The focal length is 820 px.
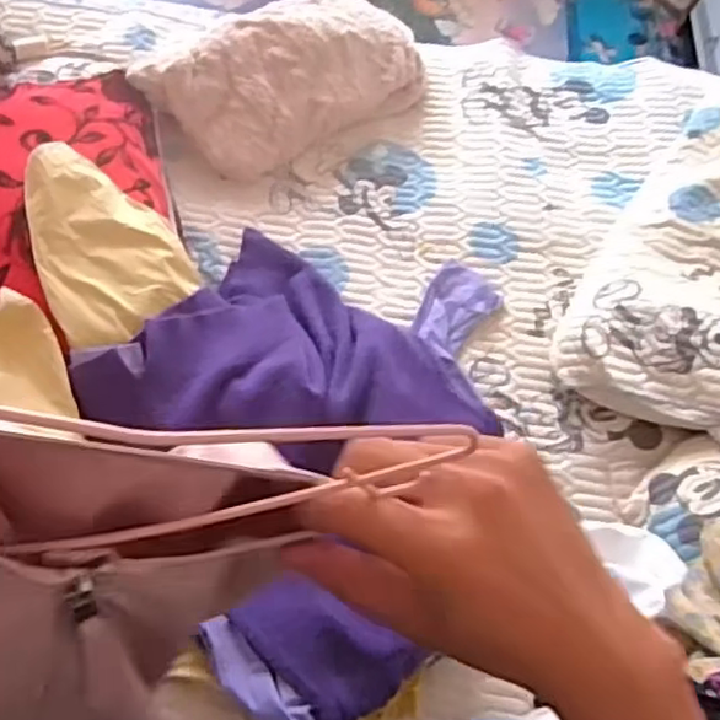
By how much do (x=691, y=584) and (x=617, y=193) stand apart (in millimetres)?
671

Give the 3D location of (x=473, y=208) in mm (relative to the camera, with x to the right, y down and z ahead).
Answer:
(165, -245, 1348)

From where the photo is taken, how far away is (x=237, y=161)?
1282 mm

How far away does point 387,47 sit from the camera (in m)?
1.378

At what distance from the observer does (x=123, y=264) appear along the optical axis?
3.342 ft

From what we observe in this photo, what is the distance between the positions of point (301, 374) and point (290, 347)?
0.037m

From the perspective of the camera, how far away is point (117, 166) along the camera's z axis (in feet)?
3.622

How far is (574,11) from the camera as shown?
88.90 inches

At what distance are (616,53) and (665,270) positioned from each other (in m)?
1.161

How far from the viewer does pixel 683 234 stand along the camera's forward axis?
1312mm

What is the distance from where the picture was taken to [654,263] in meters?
1.271

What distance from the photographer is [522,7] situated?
224.0 centimetres

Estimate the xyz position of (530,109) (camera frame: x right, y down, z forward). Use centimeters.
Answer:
(27.3, -43.2, 146.7)

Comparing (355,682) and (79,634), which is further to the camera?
(355,682)

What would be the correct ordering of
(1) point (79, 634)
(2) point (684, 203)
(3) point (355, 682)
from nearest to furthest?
(1) point (79, 634) → (3) point (355, 682) → (2) point (684, 203)

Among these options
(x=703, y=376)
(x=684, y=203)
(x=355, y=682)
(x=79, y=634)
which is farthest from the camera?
(x=684, y=203)

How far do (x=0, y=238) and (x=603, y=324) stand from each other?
825 mm

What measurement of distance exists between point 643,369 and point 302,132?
0.609m

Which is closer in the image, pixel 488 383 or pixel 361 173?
pixel 488 383

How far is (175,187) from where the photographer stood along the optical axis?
1.263m

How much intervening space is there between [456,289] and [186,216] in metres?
0.422

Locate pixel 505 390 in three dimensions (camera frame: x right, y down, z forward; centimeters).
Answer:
(18.9, 3.9, 121.2)
